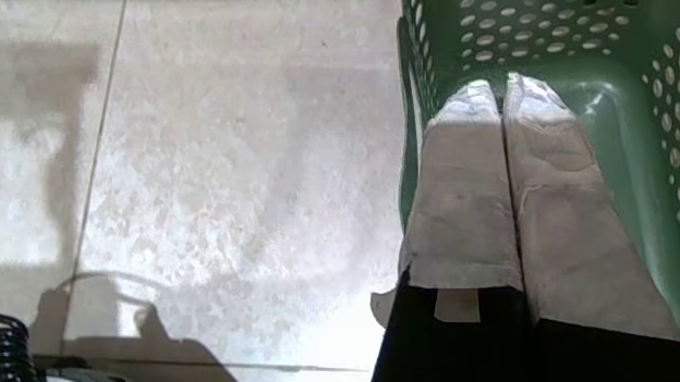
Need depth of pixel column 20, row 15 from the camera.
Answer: Approx. 82.1 cm.
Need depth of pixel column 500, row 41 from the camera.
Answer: Approx. 67.0 cm.
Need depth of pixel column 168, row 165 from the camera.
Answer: Approx. 75.6 cm.
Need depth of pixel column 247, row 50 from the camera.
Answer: Approx. 77.7 cm.
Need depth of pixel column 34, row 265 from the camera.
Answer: Approx. 74.9 cm.
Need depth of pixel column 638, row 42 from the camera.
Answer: Approx. 65.7 cm.
